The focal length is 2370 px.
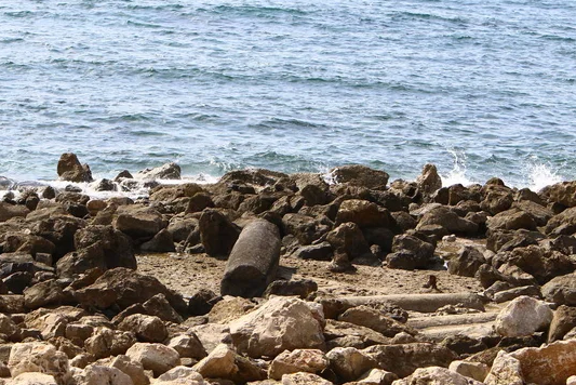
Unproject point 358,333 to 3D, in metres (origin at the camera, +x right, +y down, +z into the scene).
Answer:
(0.57, 1.15, 19.26)

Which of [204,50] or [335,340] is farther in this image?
[204,50]

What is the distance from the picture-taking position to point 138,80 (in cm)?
5804

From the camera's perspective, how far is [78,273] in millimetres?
25776

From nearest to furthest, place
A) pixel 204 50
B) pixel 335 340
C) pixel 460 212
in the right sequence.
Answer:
pixel 335 340 < pixel 460 212 < pixel 204 50

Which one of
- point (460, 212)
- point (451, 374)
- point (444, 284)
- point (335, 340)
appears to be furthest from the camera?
point (460, 212)

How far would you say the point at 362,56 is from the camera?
6581 centimetres

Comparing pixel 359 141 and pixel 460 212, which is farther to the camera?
pixel 359 141

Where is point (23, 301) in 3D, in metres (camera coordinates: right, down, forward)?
(-2.47, 1.01, 22.07)

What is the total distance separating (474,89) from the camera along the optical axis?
60.4 metres

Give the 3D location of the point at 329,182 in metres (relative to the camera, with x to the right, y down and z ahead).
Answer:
(0.69, -0.17, 39.47)

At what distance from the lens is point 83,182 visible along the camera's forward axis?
133 ft

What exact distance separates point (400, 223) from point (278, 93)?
2529cm

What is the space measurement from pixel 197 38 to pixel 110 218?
3770cm

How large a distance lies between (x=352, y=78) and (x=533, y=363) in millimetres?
43585

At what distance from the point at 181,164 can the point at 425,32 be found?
3091 centimetres

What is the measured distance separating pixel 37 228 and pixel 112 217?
272 cm

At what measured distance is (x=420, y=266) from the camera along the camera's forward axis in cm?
2857

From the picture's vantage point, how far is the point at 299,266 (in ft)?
92.6

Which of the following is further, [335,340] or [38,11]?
[38,11]

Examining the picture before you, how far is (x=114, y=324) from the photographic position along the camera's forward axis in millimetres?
19530

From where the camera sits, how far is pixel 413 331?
20.1 metres

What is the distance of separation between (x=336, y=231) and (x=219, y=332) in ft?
33.3
